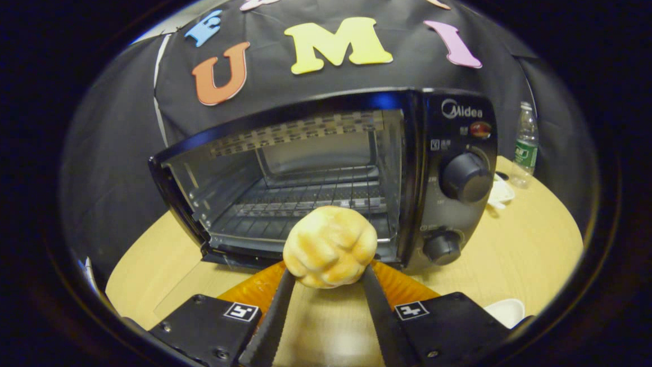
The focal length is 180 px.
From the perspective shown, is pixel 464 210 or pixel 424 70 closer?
pixel 464 210

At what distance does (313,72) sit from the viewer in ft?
1.721

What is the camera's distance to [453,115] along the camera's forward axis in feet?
0.266

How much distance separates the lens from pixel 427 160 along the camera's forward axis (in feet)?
0.331

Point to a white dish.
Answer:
[499, 191]

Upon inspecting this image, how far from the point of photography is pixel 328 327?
0.123 m

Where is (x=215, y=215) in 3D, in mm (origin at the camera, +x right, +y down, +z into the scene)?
(-162, 52, 226)

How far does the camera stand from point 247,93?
0.585m

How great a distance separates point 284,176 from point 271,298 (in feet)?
1.032

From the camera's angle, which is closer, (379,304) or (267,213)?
(379,304)

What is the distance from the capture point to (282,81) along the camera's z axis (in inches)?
21.79

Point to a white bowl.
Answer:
(506, 309)

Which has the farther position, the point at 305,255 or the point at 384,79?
the point at 384,79

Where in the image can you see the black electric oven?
[325, 171]

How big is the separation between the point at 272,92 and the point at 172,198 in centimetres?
58.0

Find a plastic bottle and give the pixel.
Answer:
(525, 146)

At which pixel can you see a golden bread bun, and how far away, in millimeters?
(330, 245), 111 millimeters

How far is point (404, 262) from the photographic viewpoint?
16.0cm

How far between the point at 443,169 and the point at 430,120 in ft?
0.123

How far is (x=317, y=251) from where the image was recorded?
109 millimetres

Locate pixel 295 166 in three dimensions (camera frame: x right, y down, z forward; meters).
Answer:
(-0.068, -0.042, 0.396)

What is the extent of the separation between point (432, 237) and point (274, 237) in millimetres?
171
